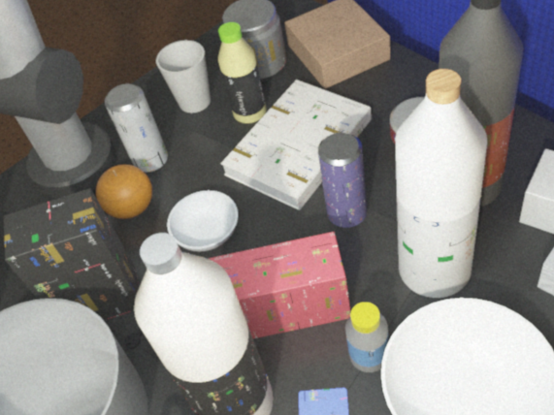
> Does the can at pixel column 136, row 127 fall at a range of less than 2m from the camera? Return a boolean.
True
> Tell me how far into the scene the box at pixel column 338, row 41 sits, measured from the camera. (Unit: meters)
1.081m
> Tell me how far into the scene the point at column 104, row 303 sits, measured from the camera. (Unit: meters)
0.866m
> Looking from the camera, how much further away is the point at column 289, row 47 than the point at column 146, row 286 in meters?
0.580m
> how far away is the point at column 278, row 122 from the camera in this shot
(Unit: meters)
1.024m
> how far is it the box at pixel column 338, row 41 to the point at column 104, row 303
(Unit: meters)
0.530m
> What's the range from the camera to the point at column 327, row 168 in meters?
0.833m
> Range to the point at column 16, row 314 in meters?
0.797m
